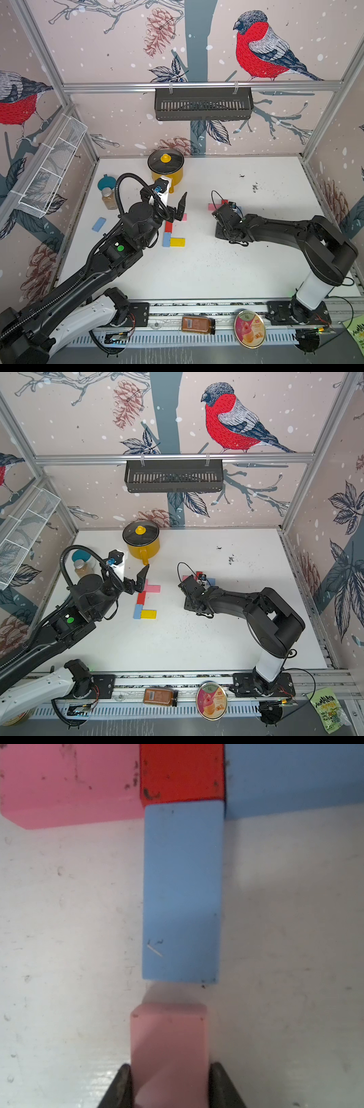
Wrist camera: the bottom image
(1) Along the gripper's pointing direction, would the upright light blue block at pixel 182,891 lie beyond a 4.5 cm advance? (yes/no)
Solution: no
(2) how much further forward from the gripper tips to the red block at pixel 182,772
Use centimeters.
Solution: about 4 cm
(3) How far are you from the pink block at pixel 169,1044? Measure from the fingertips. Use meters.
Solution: about 0.02 m
